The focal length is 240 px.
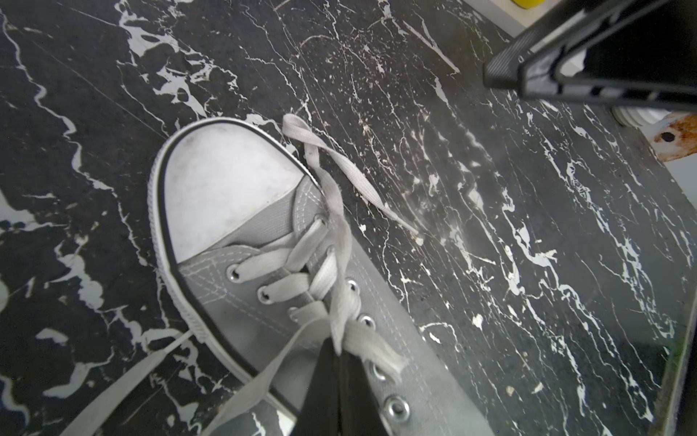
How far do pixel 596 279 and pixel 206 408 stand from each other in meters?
0.361

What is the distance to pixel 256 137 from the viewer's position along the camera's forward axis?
123 mm

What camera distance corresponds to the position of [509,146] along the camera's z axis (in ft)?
0.864

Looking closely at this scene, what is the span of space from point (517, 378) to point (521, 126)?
0.245 m

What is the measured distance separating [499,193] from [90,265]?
30.3 cm

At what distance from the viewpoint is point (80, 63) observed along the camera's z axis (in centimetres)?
14.0

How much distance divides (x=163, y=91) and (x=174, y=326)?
13.0 cm

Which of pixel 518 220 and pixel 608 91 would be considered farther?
pixel 518 220

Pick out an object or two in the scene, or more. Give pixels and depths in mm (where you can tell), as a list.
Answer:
- white lace (342, 302)
- grey shoe (233, 189): 110 mm

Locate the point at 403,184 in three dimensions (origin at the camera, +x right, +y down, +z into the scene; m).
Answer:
(0.051, -0.021, 0.199)

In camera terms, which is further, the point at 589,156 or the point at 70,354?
the point at 589,156

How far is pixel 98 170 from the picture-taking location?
12.9cm

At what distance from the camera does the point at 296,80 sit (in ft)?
0.621

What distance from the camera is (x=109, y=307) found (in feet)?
0.381

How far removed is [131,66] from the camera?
14.9 centimetres

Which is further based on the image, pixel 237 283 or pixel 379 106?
pixel 379 106

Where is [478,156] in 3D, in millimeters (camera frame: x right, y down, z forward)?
(136, -52, 241)

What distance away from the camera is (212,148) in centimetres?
11.1
